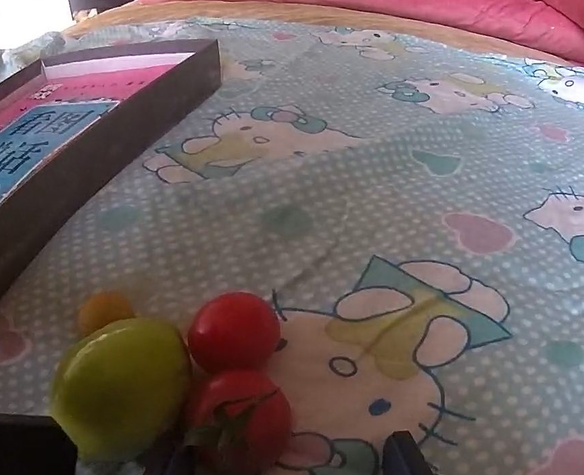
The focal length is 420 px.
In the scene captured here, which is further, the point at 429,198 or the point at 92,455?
the point at 429,198

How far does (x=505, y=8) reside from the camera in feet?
1.74

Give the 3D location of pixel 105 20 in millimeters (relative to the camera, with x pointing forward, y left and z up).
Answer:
(677, 351, 446)

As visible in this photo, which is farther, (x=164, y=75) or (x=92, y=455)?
(x=164, y=75)

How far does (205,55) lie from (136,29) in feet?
1.01

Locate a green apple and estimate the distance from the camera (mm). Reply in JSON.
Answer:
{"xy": [122, 386], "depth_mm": 100}

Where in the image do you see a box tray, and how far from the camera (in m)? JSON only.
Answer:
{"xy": [78, 185], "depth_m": 0.202}

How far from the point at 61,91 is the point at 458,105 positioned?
0.35 m

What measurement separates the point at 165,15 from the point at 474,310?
64.7 cm

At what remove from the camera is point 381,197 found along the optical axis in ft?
0.66

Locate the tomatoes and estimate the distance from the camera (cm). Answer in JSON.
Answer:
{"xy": [234, 331], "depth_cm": 12.2}

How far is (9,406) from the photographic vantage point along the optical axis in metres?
0.12

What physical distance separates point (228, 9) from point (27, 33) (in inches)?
44.61

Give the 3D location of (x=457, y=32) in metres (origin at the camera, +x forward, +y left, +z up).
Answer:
(0.508, -0.227, 0.305)

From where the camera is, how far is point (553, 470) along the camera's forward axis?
0.10 meters

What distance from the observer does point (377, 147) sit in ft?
0.77

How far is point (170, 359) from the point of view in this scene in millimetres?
109

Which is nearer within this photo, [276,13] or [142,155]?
[142,155]

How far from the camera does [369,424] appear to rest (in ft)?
0.38

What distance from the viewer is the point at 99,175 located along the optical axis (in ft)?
0.71
